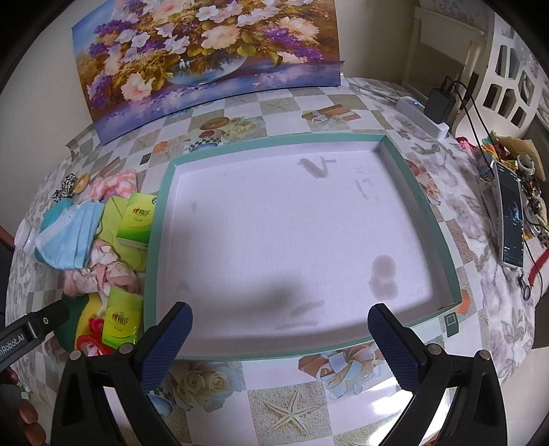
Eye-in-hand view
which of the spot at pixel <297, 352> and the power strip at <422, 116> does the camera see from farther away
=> power strip at <422, 116>
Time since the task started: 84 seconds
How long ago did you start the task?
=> 84 seconds ago
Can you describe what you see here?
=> A large white tray with a green rim sits on a patterned tablecloth, with a pile of cloths and yellow-green packs to its left and a phone and cables to its right.
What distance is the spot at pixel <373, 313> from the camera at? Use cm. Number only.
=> 9.4
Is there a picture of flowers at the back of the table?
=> Yes, a colourful flower picture is at the back of the table.
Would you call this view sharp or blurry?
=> Sharp
